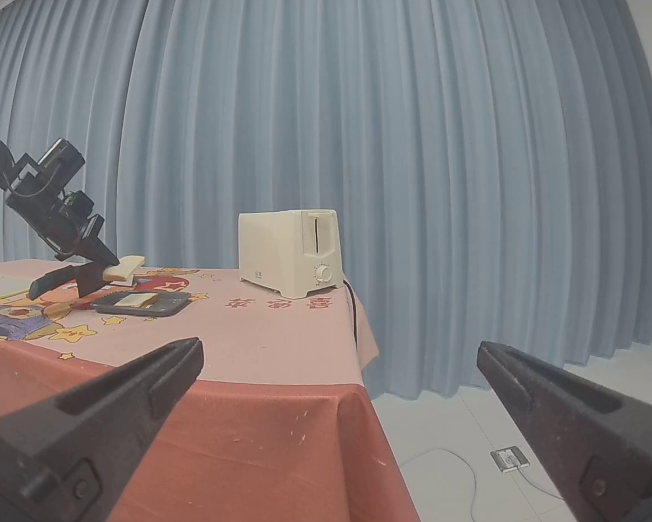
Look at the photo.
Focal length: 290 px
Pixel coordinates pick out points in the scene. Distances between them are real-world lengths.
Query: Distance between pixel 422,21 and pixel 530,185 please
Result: 0.976 metres
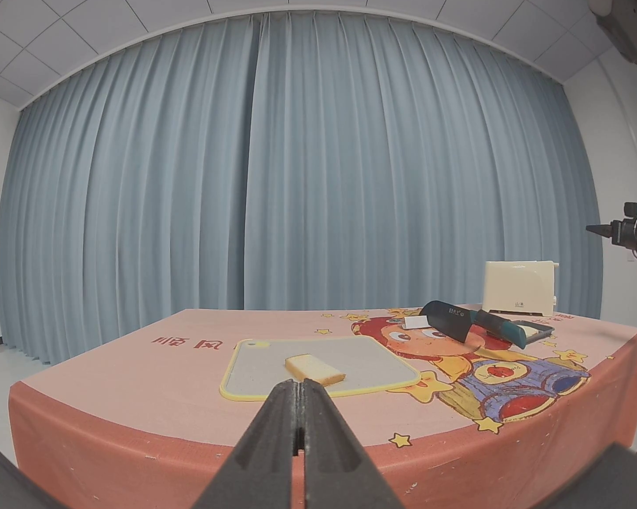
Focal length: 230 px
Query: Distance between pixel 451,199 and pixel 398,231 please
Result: 0.434 metres
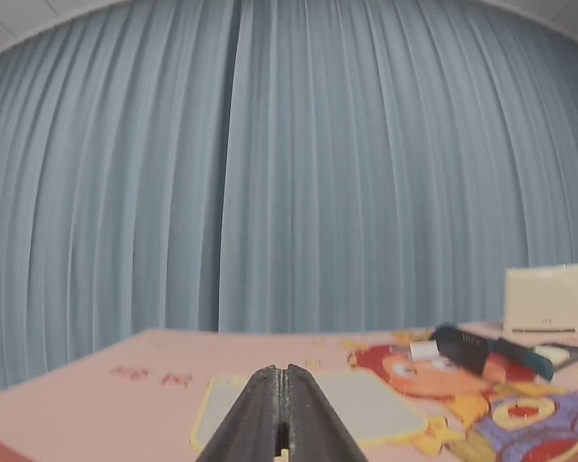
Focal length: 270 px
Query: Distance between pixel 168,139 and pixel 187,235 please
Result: 0.530 metres
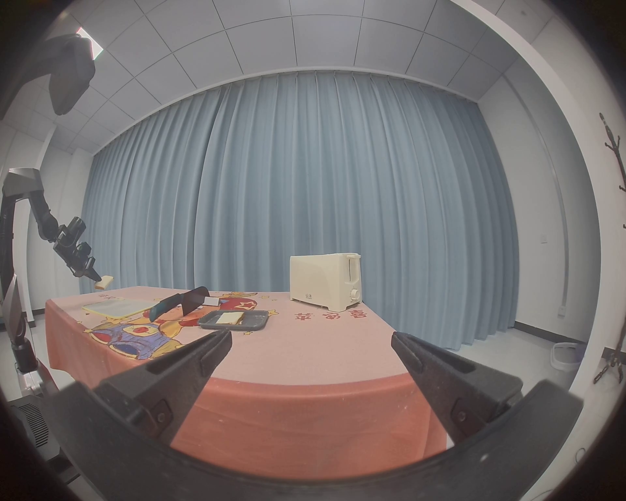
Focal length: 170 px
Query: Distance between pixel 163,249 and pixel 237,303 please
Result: 1.340 metres
